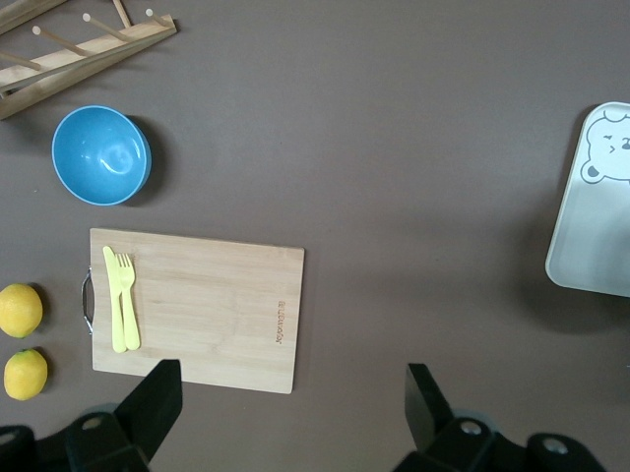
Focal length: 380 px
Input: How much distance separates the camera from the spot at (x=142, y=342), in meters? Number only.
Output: 0.608
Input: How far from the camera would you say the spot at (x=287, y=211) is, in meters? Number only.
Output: 0.573
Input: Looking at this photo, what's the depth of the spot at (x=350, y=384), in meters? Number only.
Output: 0.613
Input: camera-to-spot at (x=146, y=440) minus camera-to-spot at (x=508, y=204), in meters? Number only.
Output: -0.435
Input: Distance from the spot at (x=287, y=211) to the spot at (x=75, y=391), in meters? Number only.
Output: 0.476
